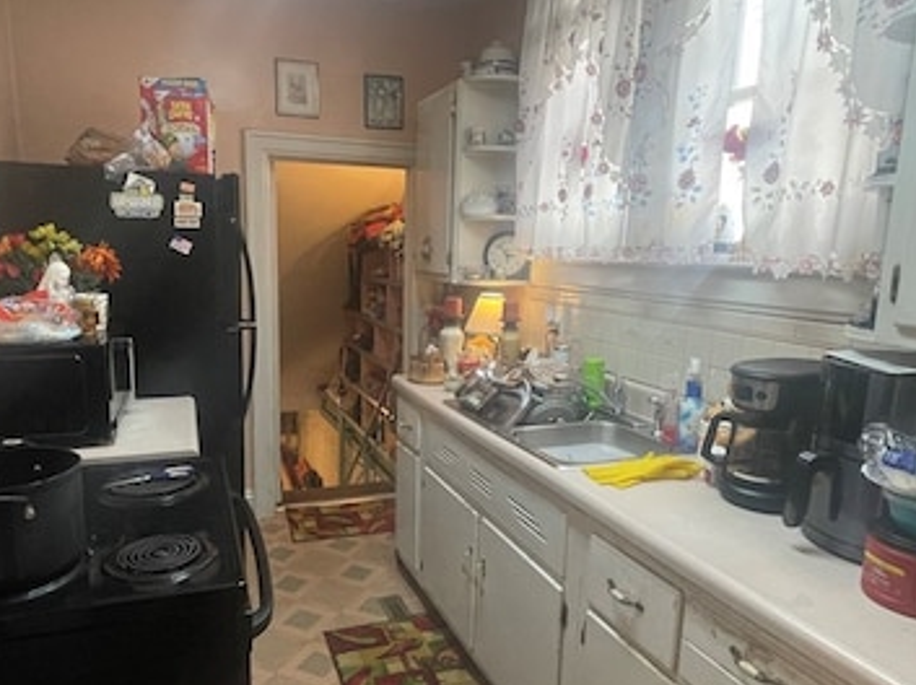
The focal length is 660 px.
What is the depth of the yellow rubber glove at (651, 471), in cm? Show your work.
Edge pixels: (587, 478), (701, 462)
True span ≈ 27.5 cm
Apparent span = √((701 − 587)² + (478 − 462)²) = 115 px
Depth = focal length × true span ÷ apparent span = 660 × 27.5 ÷ 115 = 157.8 cm
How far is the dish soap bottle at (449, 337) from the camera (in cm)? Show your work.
Edge pixels: (451, 295), (451, 379)
True span ≈ 35.3 cm
Apparent span = 379 − 295 = 84 px
Depth = focal length × true span ÷ apparent span = 660 × 35.3 ÷ 84 = 277.4 cm
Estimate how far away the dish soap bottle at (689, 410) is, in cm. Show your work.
Edge pixels: (694, 357), (689, 452)
True span ≈ 26.4 cm
Apparent span = √((694 − 689)² + (452 − 357)²) = 95 px
Depth = focal length × true span ÷ apparent span = 660 × 26.4 ÷ 95 = 183.4 cm
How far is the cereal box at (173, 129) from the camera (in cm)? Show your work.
Edge pixels: (192, 77), (192, 172)
True span ≈ 32.9 cm
Apparent span = 172 − 77 = 95 px
Depth = focal length × true span ÷ apparent span = 660 × 32.9 ÷ 95 = 228.6 cm
